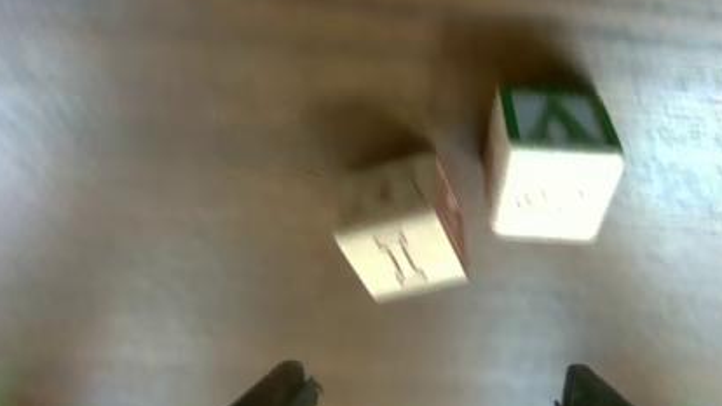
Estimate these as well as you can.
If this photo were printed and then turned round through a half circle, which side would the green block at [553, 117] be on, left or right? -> left
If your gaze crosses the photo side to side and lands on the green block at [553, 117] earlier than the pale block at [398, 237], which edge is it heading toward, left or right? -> left
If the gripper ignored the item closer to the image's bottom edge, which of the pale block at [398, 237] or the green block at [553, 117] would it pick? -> the green block
